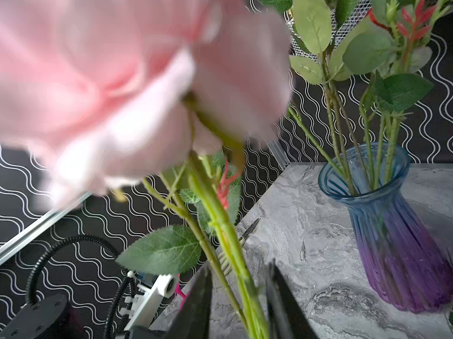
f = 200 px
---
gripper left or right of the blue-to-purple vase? Left
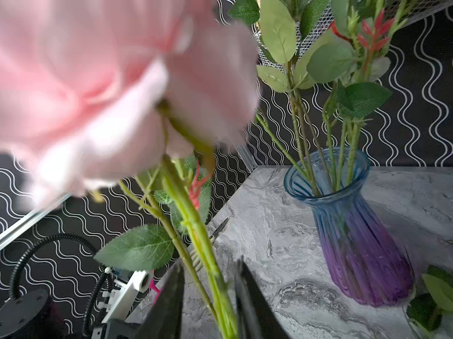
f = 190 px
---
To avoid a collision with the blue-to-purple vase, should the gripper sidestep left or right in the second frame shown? Left
